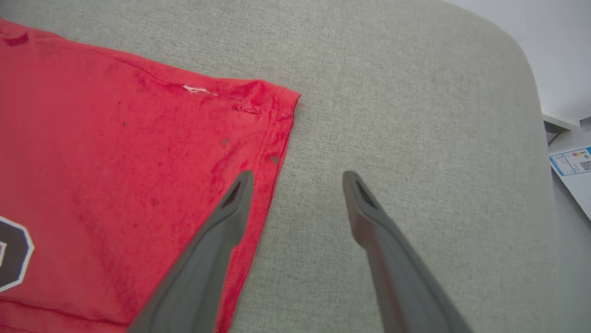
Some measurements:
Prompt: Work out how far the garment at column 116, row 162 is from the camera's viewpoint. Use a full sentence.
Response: The image puts the garment at column 116, row 162 at a depth of 15.7 cm.

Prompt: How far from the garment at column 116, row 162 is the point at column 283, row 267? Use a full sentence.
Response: The segment joining the point at column 283, row 267 and the garment at column 116, row 162 has a length of 13.8 cm.

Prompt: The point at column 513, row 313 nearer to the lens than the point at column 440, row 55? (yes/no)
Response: yes

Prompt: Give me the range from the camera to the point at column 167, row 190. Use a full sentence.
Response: The point at column 167, row 190 has a depth from the camera of 15.7 cm.

